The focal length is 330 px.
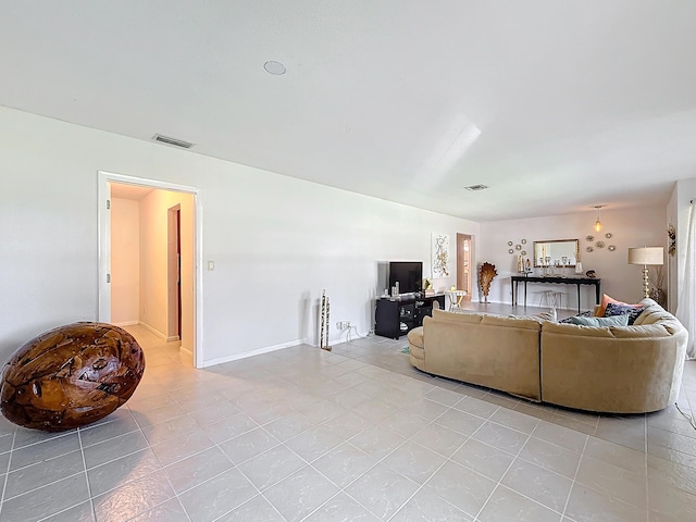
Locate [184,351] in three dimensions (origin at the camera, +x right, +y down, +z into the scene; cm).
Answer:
(-208, 115, 415)

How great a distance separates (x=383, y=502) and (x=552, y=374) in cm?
191

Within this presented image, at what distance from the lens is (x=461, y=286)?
9.26 meters

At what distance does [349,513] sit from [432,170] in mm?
3517

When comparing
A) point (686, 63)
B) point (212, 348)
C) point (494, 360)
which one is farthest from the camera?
point (212, 348)

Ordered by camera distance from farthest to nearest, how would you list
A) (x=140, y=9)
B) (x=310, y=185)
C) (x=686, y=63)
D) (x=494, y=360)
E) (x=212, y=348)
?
1. (x=310, y=185)
2. (x=212, y=348)
3. (x=494, y=360)
4. (x=686, y=63)
5. (x=140, y=9)

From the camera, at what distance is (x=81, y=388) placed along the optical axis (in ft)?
7.10

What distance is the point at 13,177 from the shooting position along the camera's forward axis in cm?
258

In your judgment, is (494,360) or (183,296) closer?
(494,360)

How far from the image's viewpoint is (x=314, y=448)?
6.86ft

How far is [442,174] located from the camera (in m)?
4.19

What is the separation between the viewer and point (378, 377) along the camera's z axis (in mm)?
3352

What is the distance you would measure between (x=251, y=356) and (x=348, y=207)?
2.64m

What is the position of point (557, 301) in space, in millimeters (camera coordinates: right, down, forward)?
(5206, 1014, 8125)

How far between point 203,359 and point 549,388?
11.2 feet

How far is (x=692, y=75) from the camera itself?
201 cm

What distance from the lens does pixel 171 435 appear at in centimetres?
225

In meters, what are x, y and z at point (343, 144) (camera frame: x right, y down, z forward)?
(-0.05, -1.15, 3.21)

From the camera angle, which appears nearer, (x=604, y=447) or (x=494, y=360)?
(x=604, y=447)

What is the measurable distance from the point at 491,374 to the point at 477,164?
7.55ft

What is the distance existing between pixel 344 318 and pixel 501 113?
354 cm

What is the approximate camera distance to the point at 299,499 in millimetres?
1652
